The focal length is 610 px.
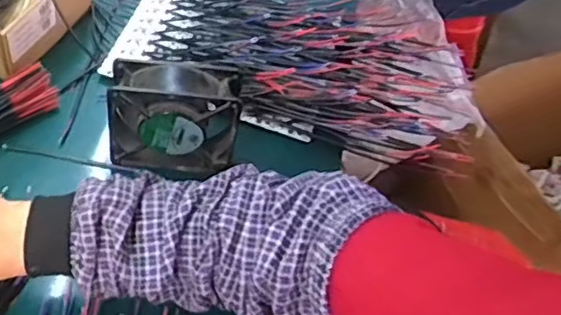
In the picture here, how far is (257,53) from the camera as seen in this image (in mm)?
702

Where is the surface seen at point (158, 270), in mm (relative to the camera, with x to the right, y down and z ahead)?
(-84, 77, 419)

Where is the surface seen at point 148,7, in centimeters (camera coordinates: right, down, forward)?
(-16.2, -18.5, 73.0)

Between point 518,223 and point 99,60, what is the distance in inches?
28.83

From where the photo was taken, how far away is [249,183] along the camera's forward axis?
439mm

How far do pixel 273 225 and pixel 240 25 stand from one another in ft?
1.230

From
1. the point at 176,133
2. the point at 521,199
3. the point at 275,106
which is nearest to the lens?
the point at 176,133

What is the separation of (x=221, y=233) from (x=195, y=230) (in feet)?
0.060

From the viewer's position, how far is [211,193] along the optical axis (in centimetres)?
43.4

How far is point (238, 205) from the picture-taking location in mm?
427

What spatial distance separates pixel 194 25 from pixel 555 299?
20.21 inches

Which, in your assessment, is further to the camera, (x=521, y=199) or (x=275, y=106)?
(x=521, y=199)

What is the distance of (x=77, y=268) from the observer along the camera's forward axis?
41.7 cm

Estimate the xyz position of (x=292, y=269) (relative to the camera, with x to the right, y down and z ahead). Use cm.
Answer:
(0.5, 6.9, 40.2)

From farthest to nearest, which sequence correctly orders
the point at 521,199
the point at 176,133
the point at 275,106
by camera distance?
1. the point at 521,199
2. the point at 275,106
3. the point at 176,133

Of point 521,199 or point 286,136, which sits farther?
point 521,199

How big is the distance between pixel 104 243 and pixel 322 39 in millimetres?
395

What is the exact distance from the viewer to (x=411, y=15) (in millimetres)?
1136

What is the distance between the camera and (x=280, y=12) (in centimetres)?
73.5

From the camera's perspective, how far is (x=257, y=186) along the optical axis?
43.7 cm

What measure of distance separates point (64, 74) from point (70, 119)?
0.221ft

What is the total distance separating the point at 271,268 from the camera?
400 millimetres

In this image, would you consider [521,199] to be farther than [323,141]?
Yes
